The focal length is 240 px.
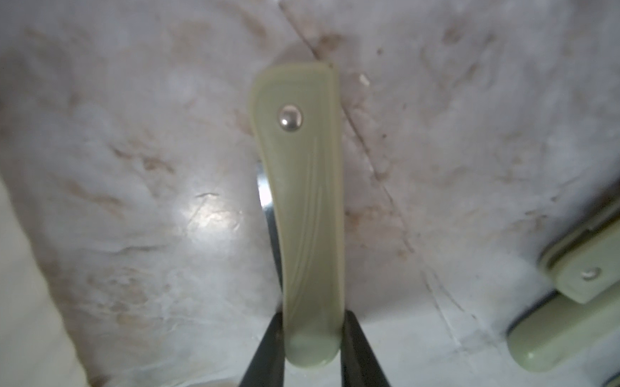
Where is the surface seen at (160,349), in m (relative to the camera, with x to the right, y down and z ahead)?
(-0.063, 0.061, 0.102)

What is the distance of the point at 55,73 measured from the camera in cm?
5.8

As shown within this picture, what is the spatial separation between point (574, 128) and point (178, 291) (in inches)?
5.35

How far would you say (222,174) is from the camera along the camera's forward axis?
2.75 inches

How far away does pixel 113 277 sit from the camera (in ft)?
0.28

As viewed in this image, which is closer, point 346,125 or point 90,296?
point 346,125

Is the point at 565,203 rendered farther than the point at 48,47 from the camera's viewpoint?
Yes

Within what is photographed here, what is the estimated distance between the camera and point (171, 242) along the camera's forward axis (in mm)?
79

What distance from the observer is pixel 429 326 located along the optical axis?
102 millimetres

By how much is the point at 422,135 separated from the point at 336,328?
0.06 meters

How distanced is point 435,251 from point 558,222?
0.04 metres

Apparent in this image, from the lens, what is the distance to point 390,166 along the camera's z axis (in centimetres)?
7.0

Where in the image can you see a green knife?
(310, 217)

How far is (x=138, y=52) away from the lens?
5.6 cm

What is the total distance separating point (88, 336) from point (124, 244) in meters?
0.05

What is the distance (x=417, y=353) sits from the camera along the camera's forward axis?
109mm

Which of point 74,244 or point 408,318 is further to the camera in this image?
point 408,318

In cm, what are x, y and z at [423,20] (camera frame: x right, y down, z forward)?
(2.7, -3.8, 5.5)
